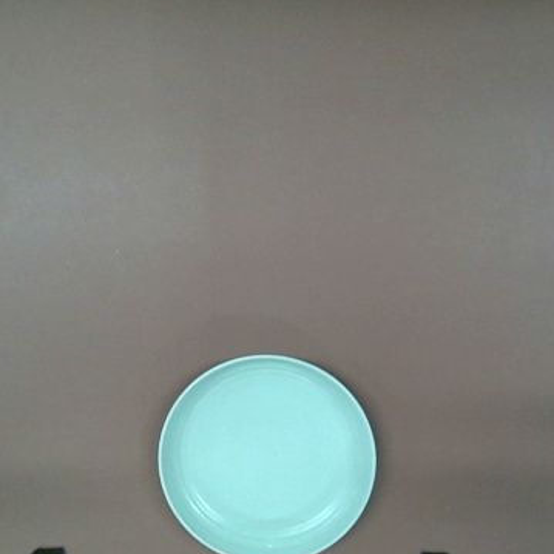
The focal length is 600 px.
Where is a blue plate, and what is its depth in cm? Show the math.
Position in the image: (269, 449)
Endpoints: (159, 459), (375, 459)
Size in the image = 375 - 159 = 216 px
Physical size ≈ 19.9 cm
Distance from the camera = focal length · physical size / size in the image = 600 · 19.9 / 216 = 55.3 cm
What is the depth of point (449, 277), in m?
0.541
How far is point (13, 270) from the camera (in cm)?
55.5
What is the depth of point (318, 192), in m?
0.535
